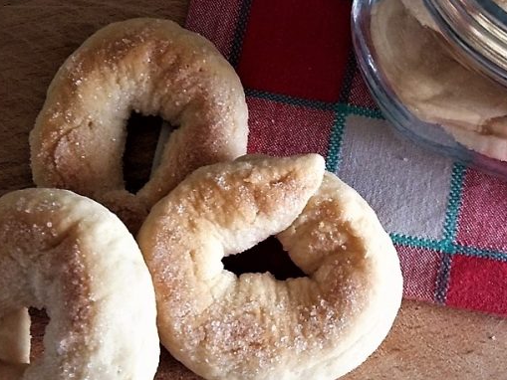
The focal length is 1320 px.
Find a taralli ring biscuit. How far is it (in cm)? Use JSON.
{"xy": [262, 303], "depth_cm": 36.5}
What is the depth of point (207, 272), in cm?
36.2
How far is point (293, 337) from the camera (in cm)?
36.1
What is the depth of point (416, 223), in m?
0.399
